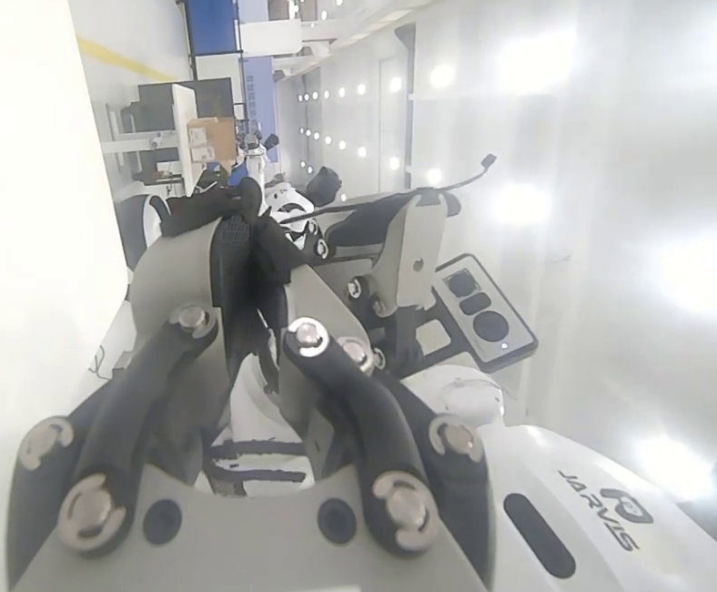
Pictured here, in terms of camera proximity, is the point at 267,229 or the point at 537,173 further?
the point at 537,173

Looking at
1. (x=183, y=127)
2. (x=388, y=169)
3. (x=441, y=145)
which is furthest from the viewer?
(x=388, y=169)

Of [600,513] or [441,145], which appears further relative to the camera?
[441,145]

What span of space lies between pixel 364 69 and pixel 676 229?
15.664ft

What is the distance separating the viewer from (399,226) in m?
0.163

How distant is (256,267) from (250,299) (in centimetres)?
1.1

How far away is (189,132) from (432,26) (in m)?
5.269

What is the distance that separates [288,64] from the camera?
6.078m

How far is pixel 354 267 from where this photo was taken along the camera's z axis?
0.192m

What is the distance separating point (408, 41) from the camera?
6.200m

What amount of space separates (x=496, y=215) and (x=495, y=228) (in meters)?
0.161

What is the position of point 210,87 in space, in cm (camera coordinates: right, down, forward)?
(-111.4, -158.8, 270.7)

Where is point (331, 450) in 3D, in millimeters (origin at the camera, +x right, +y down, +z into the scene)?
(-7, 29, 86)

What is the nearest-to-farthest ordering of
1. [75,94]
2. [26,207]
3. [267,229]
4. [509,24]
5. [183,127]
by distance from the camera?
[267,229]
[26,207]
[75,94]
[183,127]
[509,24]

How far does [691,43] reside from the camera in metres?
3.685

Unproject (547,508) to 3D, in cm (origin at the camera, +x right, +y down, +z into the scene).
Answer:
(15.2, 17.7, 44.3)

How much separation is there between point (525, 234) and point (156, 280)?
550.8 cm

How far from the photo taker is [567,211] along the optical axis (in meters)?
4.784

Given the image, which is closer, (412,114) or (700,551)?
(700,551)

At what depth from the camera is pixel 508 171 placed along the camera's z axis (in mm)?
5233

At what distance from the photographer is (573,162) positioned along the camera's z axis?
461.0 centimetres

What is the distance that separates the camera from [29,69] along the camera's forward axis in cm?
39.5

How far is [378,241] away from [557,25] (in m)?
5.498
